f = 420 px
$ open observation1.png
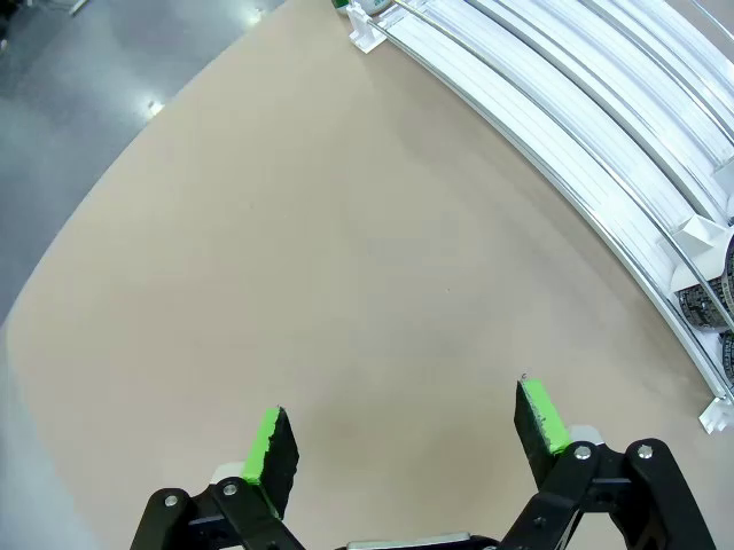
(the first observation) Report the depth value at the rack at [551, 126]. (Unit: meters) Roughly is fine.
Its depth is about 0.24 meters.
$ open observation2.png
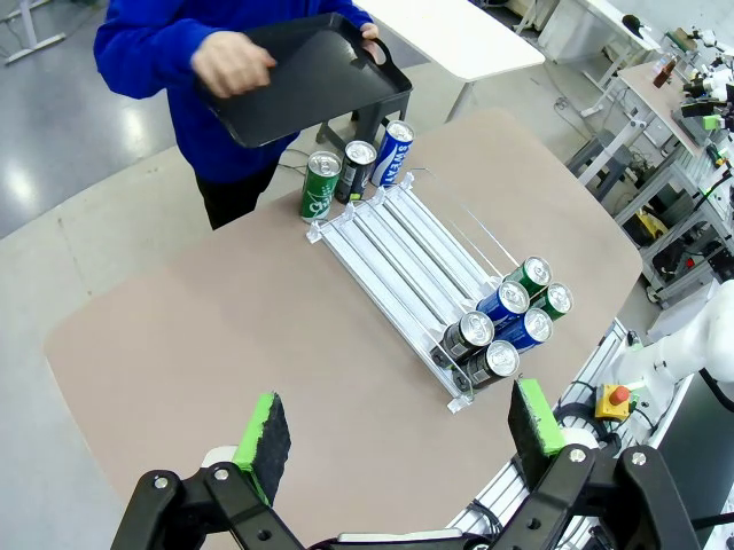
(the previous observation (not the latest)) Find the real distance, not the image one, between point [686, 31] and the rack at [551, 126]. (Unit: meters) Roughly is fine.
Close to 0.17 meters.
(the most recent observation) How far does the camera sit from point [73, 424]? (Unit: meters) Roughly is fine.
It's 1.15 meters away.
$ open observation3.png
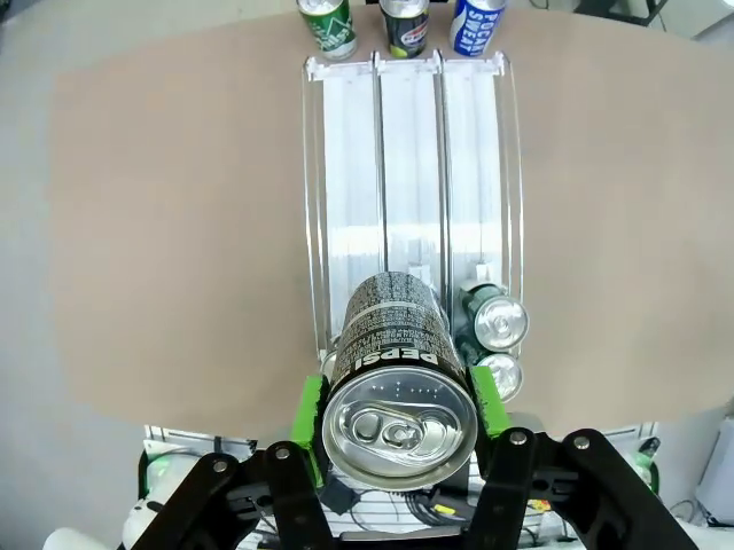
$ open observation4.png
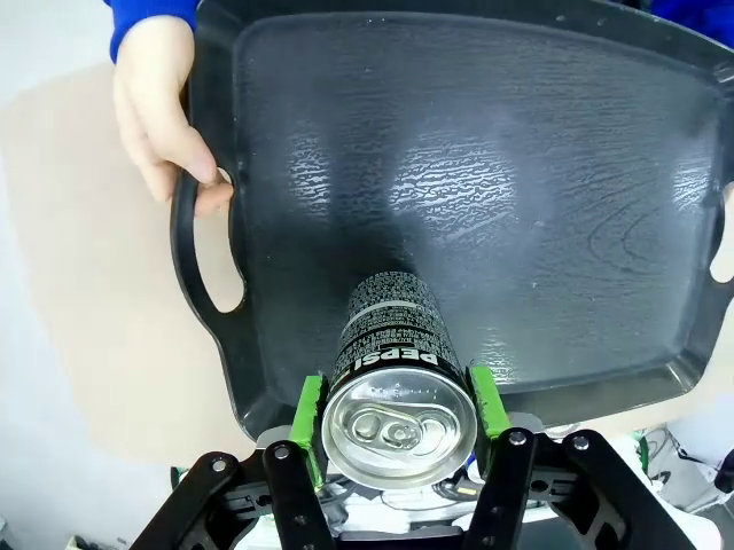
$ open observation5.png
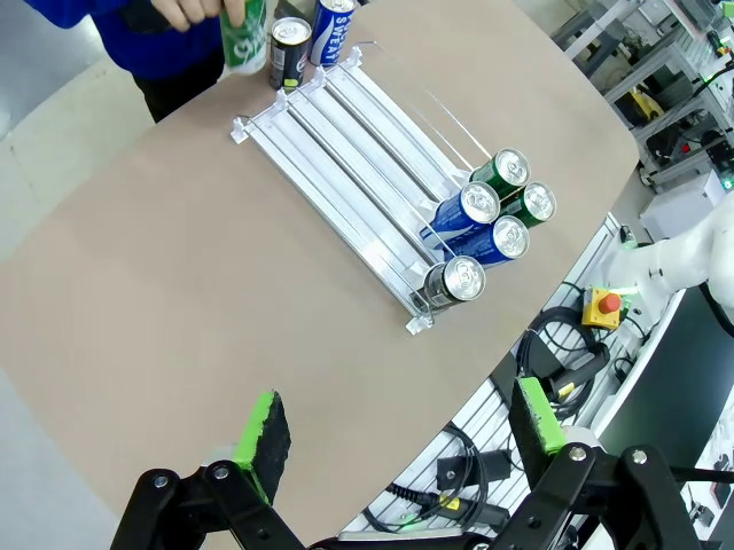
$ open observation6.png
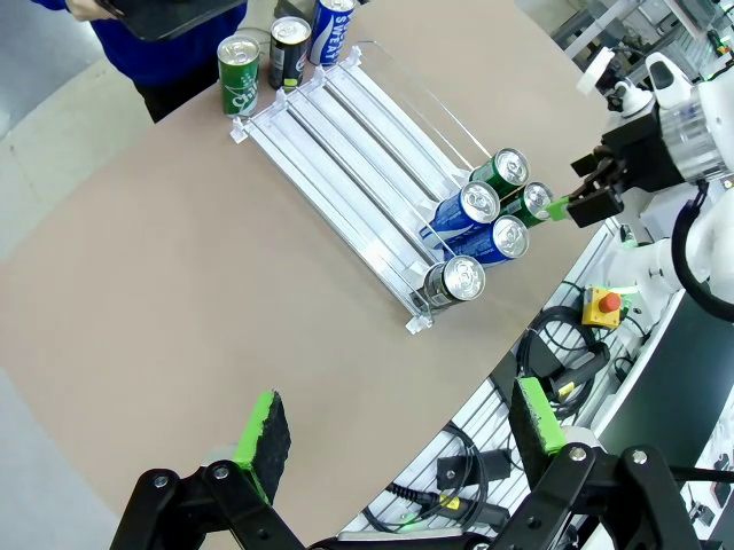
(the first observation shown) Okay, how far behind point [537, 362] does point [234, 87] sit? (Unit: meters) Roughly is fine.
Close to 0.07 meters.
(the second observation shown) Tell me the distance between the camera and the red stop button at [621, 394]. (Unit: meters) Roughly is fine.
Maybe 0.78 meters.
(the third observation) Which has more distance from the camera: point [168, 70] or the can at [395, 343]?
The more distant is point [168, 70].
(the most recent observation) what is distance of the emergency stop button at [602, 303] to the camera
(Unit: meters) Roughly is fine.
Depth: 0.74 meters.
